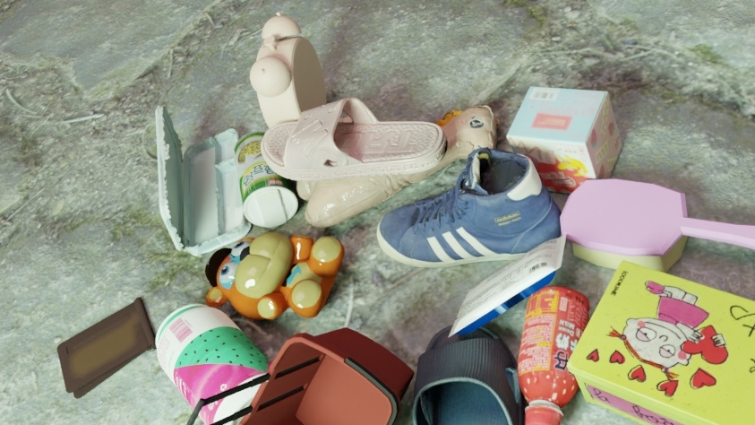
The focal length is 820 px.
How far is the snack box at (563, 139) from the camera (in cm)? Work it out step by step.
Edges: (505, 139), (621, 139)
Physical span across the view ≈ 12.8 cm
Span in pixels = 621 − 505 = 116 px
Distance from the camera = focal length × physical span / span in pixels = 820 × 12.8 / 116 = 90.5 cm
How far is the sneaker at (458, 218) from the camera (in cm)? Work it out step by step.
Edges: (385, 253), (536, 168)
Physical span across the view ≈ 18.7 cm
Span in pixels = √((536 − 385)² + (253 − 168)²) = 173 px
Distance from the camera = focal length × physical span / span in pixels = 820 × 18.7 / 173 = 88.6 cm
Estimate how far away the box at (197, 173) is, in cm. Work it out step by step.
Edges: (163, 106), (183, 250)
Physical span across the view ≈ 19.4 cm
Span in pixels = √((183 − 163)² + (250 − 106)²) = 145 px
Distance from the camera = focal length × physical span / span in pixels = 820 × 19.4 / 145 = 109.7 cm
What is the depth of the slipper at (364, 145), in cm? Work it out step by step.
Edges: (260, 145), (443, 131)
Physical span across the view ≈ 21.5 cm
Span in pixels = √((443 − 260)² + (145 − 131)²) = 184 px
Distance from the camera = focal length × physical span / span in pixels = 820 × 21.5 / 184 = 95.8 cm
